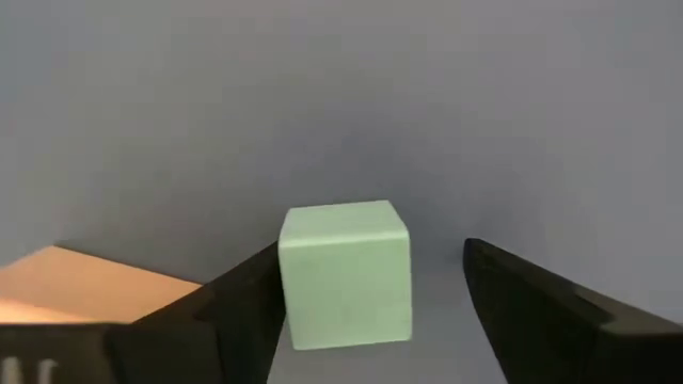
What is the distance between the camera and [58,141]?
9.2 centimetres

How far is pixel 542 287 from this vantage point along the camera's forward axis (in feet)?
0.231

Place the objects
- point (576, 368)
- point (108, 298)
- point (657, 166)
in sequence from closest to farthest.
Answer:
point (576, 368) → point (108, 298) → point (657, 166)

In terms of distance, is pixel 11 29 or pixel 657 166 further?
pixel 657 166

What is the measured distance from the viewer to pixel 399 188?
0.102 metres

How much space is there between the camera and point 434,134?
98 mm

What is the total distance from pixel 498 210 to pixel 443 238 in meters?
0.019

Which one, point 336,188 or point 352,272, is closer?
point 352,272

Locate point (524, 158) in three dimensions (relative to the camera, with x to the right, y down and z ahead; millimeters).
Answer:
(54, -10, 102)

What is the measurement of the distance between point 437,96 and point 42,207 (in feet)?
0.379

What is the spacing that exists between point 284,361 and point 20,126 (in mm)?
102

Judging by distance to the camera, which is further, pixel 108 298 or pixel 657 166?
pixel 657 166

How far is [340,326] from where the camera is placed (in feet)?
0.268

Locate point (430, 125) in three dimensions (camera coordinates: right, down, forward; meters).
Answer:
(0.025, -0.019, 0.098)

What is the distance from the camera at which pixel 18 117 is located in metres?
0.090

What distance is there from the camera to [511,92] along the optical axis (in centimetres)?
9.7

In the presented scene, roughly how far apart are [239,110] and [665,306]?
0.155 m

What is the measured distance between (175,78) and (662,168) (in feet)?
0.477

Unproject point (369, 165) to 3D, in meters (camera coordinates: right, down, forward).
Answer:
(0.008, -0.008, 0.099)

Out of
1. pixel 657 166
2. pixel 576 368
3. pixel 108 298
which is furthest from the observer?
pixel 657 166

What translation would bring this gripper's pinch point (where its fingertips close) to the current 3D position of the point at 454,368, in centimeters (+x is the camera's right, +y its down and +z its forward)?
(2.8, 4.2, 1.0)

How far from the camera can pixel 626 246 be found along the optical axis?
11.1cm

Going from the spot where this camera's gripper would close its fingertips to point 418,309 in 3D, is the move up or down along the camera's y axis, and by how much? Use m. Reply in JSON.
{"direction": "down", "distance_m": 0.020}

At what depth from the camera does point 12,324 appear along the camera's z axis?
0.115 ft

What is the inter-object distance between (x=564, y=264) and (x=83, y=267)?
0.478ft

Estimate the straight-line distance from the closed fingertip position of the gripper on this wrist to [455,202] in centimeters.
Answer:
2.9

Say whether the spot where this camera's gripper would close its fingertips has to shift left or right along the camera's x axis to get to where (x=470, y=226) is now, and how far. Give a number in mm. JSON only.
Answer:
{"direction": "right", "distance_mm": 29}
